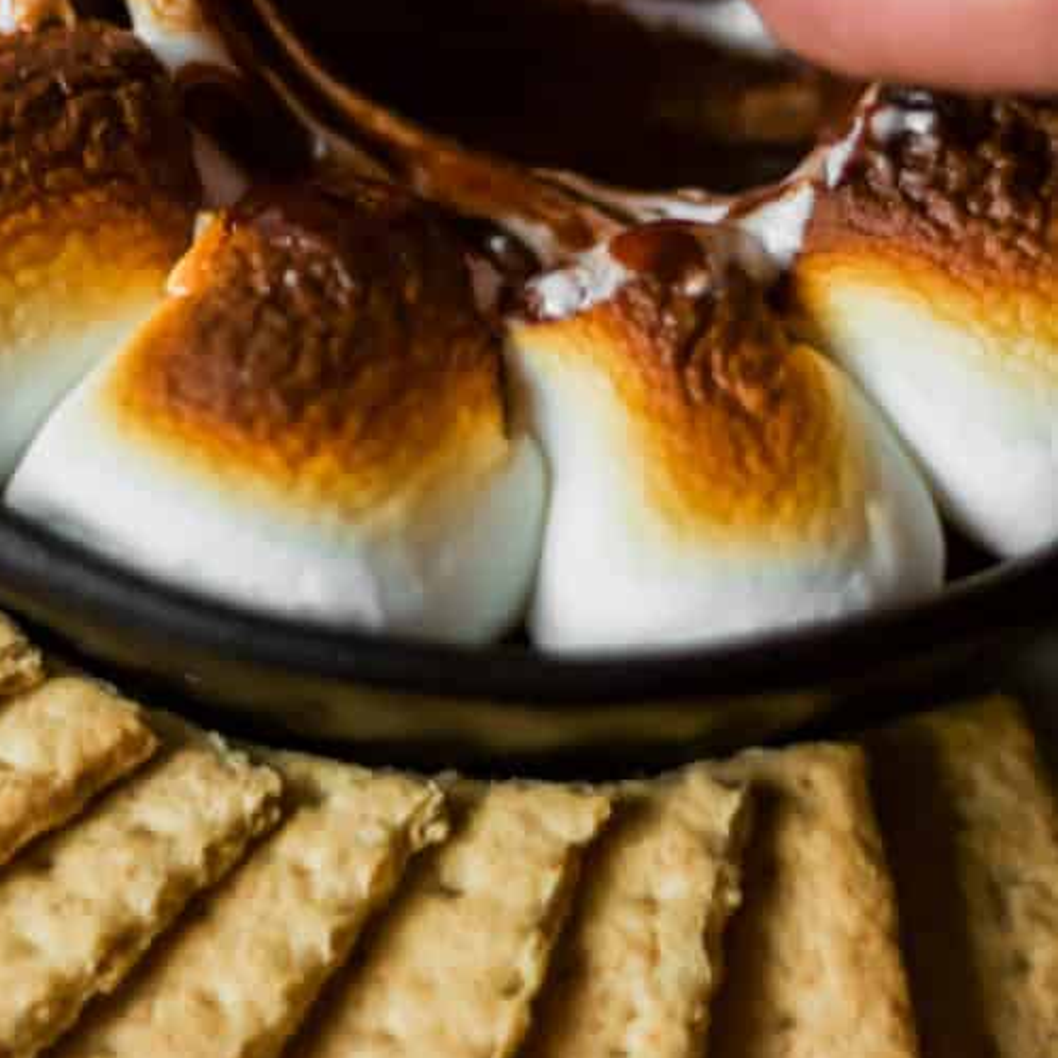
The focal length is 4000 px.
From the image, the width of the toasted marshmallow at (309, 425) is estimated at 3.5 cm.
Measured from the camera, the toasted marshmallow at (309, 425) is 29.9 cm away.
